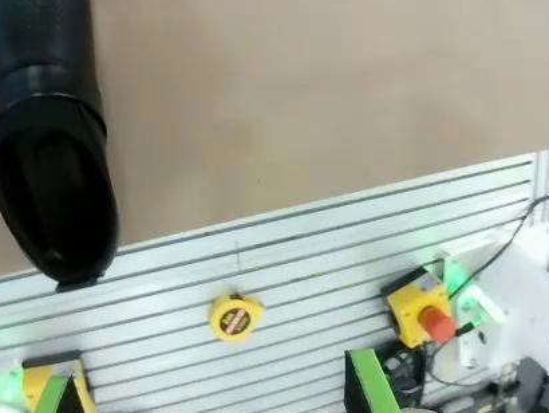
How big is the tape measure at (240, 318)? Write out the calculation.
Actual size ≈ 6.3 cm
Edge pixels: (209, 313), (258, 322)
Size in the image = sqrt((258 - 209)^2 + (322 - 313)^2) = 50 px
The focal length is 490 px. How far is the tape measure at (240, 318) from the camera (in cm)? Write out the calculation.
Depth = focal length * actual size / size in the image = 490 * 6.3 / 50 = 61.7 cm
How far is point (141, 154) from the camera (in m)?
0.362
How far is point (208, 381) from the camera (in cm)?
65.0
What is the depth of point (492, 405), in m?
0.791
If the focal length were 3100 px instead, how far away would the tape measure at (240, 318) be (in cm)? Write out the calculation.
Depth = focal length * actual size / size in the image = 3100 * 6.3 / 50 = 390.6 cm
